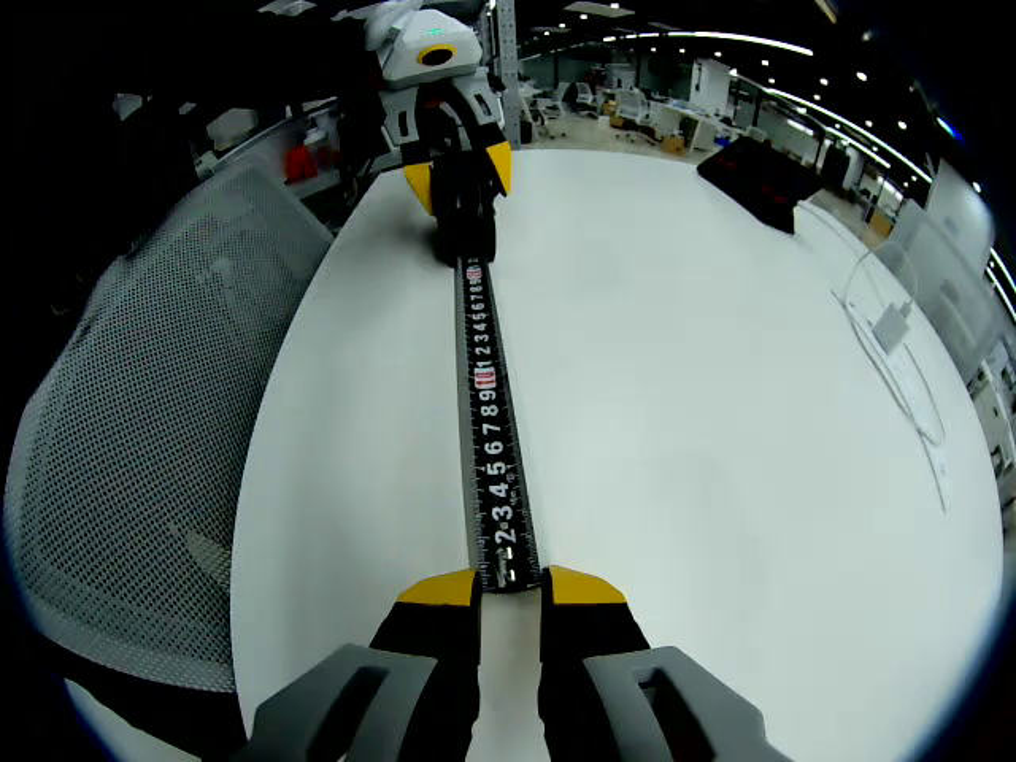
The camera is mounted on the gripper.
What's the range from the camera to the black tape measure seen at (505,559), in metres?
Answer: 0.122m
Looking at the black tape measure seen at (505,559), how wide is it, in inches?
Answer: 1.0in
